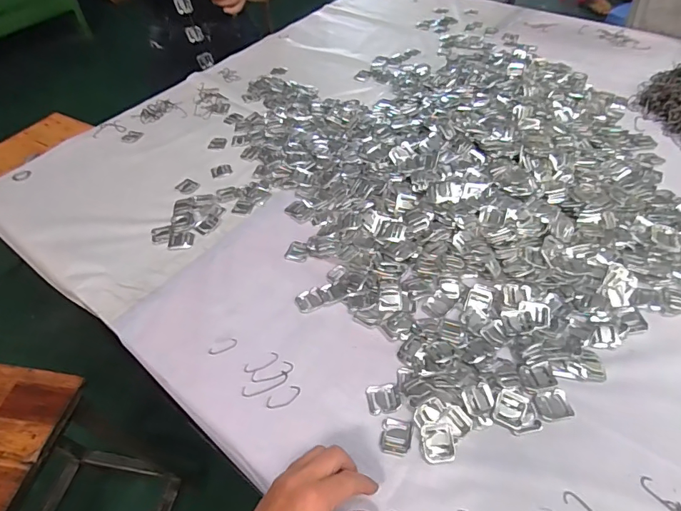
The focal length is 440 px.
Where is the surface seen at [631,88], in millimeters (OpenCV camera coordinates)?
(559, -320, 841)

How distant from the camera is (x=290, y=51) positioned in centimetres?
103.2

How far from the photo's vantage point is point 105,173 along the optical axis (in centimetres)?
76.9

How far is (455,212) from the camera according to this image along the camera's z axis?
1.902 feet

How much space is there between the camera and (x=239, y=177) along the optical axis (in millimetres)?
734

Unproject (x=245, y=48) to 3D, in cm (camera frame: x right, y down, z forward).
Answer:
(-23.2, -50.6, 106.7)

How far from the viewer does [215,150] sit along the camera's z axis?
2.588 feet

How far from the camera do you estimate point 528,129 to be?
66.5cm

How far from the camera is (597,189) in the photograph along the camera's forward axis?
24.25 inches

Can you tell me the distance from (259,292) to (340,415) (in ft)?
0.636

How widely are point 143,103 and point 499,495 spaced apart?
92.7 centimetres

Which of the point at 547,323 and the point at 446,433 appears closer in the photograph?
the point at 446,433

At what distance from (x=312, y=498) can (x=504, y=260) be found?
0.372m

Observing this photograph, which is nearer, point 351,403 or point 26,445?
point 351,403

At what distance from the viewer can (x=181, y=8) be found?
92.7 centimetres

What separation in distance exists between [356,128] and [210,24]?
1.905 ft

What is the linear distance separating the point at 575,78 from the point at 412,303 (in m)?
0.602

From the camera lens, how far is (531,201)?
0.584 metres

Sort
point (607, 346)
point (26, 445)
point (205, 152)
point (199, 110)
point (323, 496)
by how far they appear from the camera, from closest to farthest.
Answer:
1. point (323, 496)
2. point (607, 346)
3. point (26, 445)
4. point (205, 152)
5. point (199, 110)

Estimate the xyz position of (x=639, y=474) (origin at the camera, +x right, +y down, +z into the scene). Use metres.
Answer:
(0.280, 0.205, 0.409)

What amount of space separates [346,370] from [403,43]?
2.738 feet

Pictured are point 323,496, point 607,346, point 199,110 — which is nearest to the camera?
point 323,496
